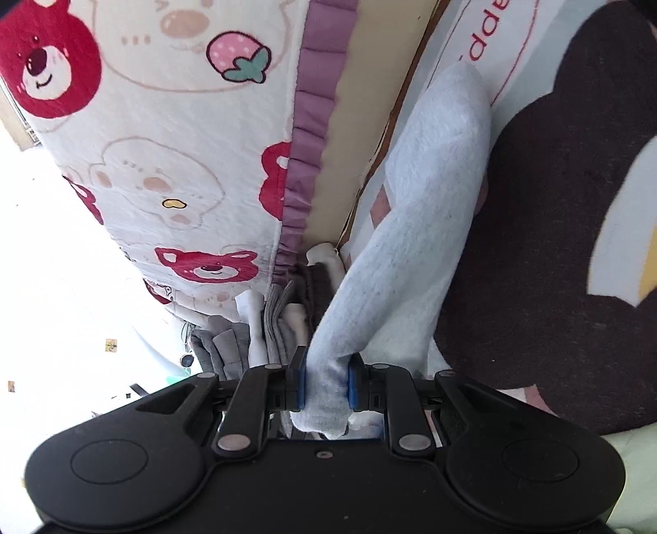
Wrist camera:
Work out how far the point at (251, 341) is from the point at (261, 103). In millimetres, please. The 3D distance between the point at (251, 341) and the point at (261, 103) comes to 387 millimetres.
distance from camera to the point at (175, 56)? In millimetres, please. The range from the camera to the point at (175, 56) is 235 millimetres.
whether the point at (116, 172) is farther from the viewer than the point at (261, 103)
(yes/no) Yes.
Depth check: is the point at (145, 332) in front of the point at (251, 341) from the camera's point of view? (yes/no) No.
From the camera, how far is the point at (531, 64)? In millimetres, please. The camera sees the point at (531, 64) at a depth of 118 millimetres.
From the viewpoint of this shot, is the point at (70, 263) under 2000 millimetres away? (yes/no) Yes.
